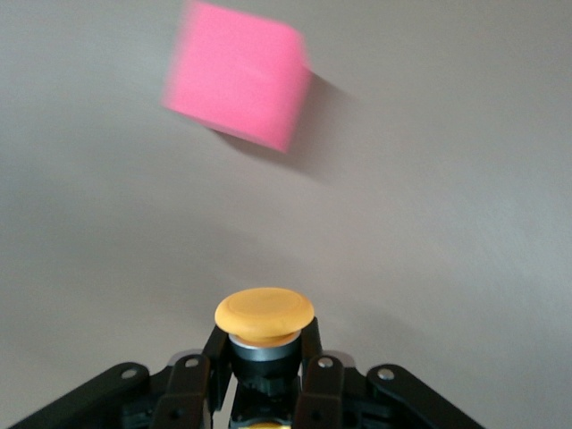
what depth is the button located at (264, 314) at
1. 6.3cm
2. 55.8cm
3. 13.0cm
4. 27.0cm

3.

what depth is the spot at (531, 158) at
1. 11.6cm
2. 21.3cm
3. 39.2cm

2.

what depth is the spot at (503, 174) at
1. 15.2cm
2. 31.0cm
3. 10.6cm
4. 21.7cm

4.

what depth is the spot at (395, 167) at
1. 5.3cm
2. 22.7cm
3. 8.6cm
4. 13.9cm

2.

what depth is the spot at (129, 143) at
1. 84.4cm
2. 25.8cm
3. 152.7cm
4. 46.7cm

2.

what depth is the spot at (538, 386) at
1. 22.3cm
2. 43.6cm
3. 85.4cm
4. 167.2cm

1.

What's the depth to the spot at (300, 58)?
1. 39.4cm
2. 18.1cm

2.

